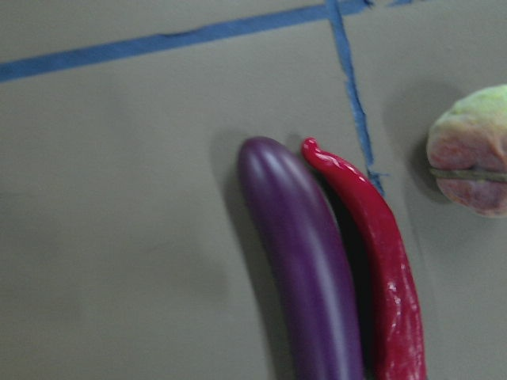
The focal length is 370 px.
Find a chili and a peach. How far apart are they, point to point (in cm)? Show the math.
Chili: at (385, 261), depth ≈ 21.9 cm
Peach: at (470, 151), depth ≈ 20.9 cm
Gap across the image ≈ 7.9 cm
Depth gap = 21.9 − 20.9 = 1.0 cm
Distance = √(gap across the image² + depth gap²) = √(7.9² + 1.0²) = 8.0 cm
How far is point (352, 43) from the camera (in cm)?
24.1
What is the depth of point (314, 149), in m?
0.22
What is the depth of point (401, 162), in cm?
24.9
